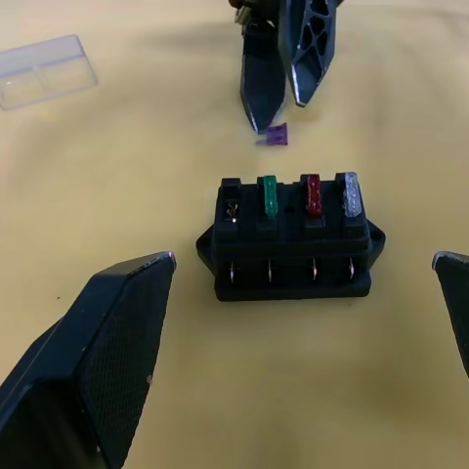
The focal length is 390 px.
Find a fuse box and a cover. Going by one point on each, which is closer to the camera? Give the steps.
Fuse box: at (292, 238), depth ≈ 14.4 cm
Cover: at (37, 72), depth ≈ 25.1 cm
Compare the depths: 14.4 < 25.1
Closer: fuse box
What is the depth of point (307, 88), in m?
0.201
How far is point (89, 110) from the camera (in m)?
0.247
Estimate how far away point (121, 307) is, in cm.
6.9
